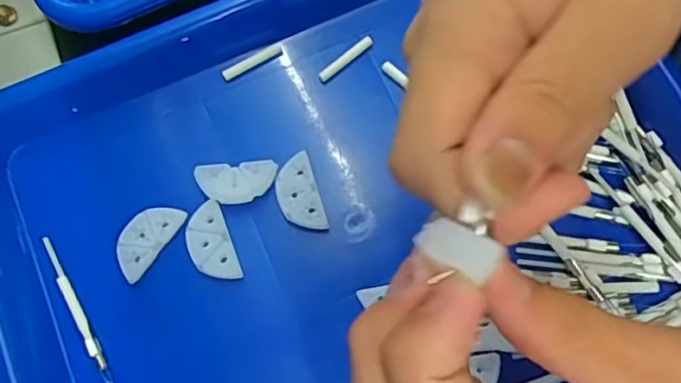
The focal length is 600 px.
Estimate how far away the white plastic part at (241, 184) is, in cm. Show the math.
Endpoints: (193, 174), (278, 167)
Physical size ≈ 4.1 cm
Apparent size = √((278 − 193)² + (174 − 167)²) = 85 px
Distance = focal length × physical size / apparent size = 600 × 4.1 / 85 = 28.9 cm
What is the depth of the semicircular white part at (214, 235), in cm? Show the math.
Endpoints: (204, 202), (231, 279)
Physical size ≈ 3.9 cm
Apparent size = √((231 − 204)² + (279 − 202)²) = 82 px
Distance = focal length × physical size / apparent size = 600 × 3.9 / 82 = 28.5 cm
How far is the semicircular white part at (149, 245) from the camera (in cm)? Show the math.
Endpoints: (183, 210), (127, 282)
Physical size ≈ 4.3 cm
Apparent size = √((183 − 127)² + (282 − 210)²) = 91 px
Distance = focal length × physical size / apparent size = 600 × 4.3 / 91 = 28.4 cm
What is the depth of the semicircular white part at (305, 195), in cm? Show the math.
Endpoints: (297, 152), (321, 230)
Physical size ≈ 3.9 cm
Apparent size = √((321 − 297)² + (230 − 152)²) = 82 px
Distance = focal length × physical size / apparent size = 600 × 3.9 / 82 = 28.5 cm
